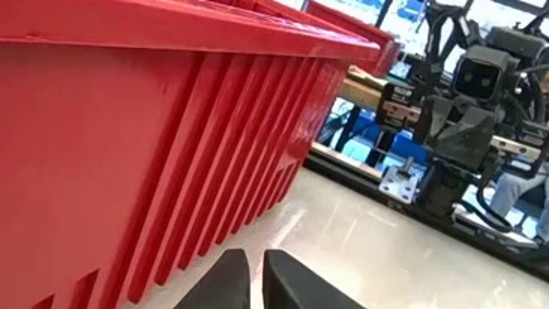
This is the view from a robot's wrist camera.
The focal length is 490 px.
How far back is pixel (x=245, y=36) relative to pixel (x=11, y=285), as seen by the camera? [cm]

6.0 cm

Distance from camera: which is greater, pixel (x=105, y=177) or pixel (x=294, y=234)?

Pixel (x=294, y=234)

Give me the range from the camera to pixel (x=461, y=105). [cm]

58.9 cm

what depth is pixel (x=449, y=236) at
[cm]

77.6 cm

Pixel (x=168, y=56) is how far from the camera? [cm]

20.4 cm

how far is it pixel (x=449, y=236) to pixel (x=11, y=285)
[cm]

70.9 cm

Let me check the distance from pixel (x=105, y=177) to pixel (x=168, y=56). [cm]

5.9 cm

